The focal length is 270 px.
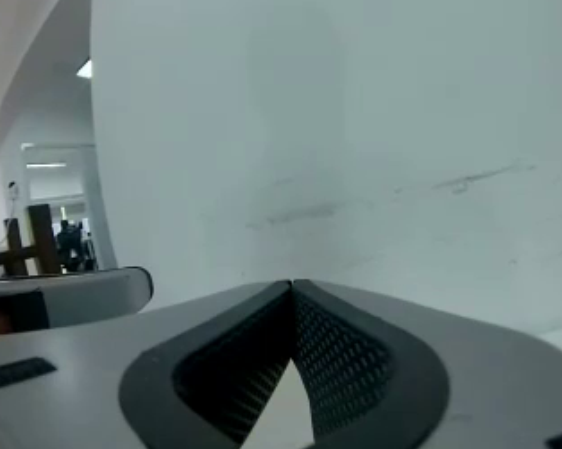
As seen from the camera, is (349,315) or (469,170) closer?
(349,315)

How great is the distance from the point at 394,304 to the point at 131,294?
5.36 inches

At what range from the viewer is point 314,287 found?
0.365 feet

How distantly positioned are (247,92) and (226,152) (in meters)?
0.138

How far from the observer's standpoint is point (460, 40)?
11.64 inches

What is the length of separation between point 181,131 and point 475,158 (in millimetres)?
613

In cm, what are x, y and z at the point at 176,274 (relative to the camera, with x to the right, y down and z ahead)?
(-28.0, 14.2, 73.6)

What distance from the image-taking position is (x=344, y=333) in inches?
3.40

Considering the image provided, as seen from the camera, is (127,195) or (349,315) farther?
(127,195)

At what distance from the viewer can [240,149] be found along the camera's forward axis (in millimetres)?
536

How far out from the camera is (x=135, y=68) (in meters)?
0.658

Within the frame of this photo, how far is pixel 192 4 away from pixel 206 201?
495 mm

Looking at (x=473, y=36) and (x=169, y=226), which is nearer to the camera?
(x=473, y=36)

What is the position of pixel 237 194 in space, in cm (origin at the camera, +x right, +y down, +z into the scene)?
(-9.2, -6.2, 56.7)

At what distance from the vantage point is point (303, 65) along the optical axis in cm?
42.6

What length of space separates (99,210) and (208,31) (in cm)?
463.7

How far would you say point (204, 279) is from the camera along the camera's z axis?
2.234 ft

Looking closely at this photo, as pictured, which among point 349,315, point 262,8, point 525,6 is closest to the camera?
point 349,315

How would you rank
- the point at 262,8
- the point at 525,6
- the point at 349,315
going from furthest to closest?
the point at 262,8
the point at 525,6
the point at 349,315

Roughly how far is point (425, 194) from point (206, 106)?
0.480 meters

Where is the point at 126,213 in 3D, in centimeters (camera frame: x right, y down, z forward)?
(-48.1, -1.4, 80.2)

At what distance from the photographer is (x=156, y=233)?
2.427 feet

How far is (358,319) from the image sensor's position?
0.278 feet
